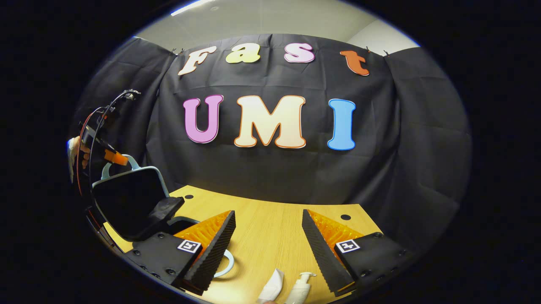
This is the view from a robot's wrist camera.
Camera distance of the point at (x=220, y=125)? Reply in plain English.
Answer:
Maybe 69.6 cm.
Please report the distance between the lens and the point at (x=162, y=147). Reply in plain English.
Answer:
75.1 cm from the camera.
Depth of the point at (x=204, y=239) from the viewer? Reply in plain English.
Answer:
The point at (x=204, y=239) sits about 7.7 cm away.
Which is nearer in depth, the point at (x=360, y=221) or the point at (x=243, y=188)? Reply in plain English.
Answer:
The point at (x=360, y=221) is in front.
Estimate the true distance between the point at (x=219, y=175) and the point at (x=360, y=221). Reply in plain English.
Answer:
It's about 80.0 cm.
What's the z-distance of the point at (x=259, y=159) from the camera? Reply in plain English.
Answer:
Looks like 70.5 cm.
Say how far the point at (x=243, y=188) is from the point at (x=204, y=239). Reply in plain English.
Answer:
Roughly 68.8 cm in a straight line.
Find the depth of the point at (x=219, y=175). Reply in plain English.
Answer:
It's 74.5 cm away.
